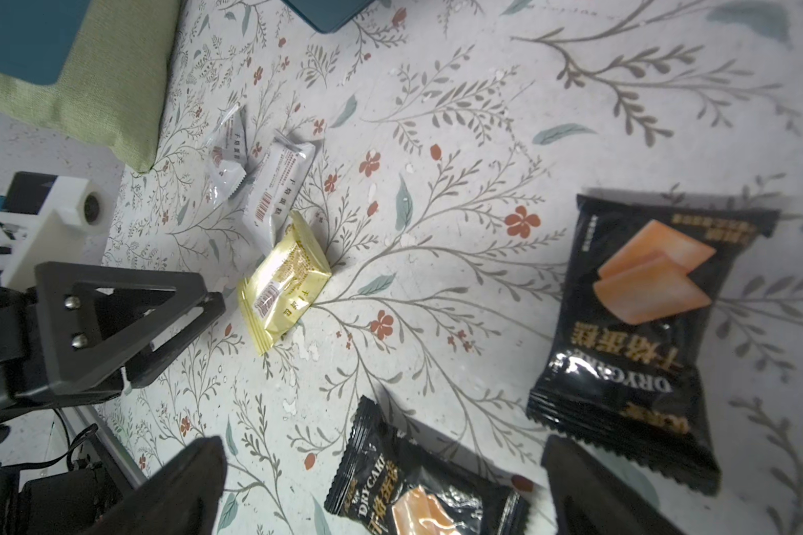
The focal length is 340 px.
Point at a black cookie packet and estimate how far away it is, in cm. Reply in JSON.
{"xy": [617, 392], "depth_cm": 11.2}
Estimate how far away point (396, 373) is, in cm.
18.3
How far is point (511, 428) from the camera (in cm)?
14.4
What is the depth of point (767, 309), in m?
0.106
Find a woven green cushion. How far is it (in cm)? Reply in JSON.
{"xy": [102, 104], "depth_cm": 43.1}
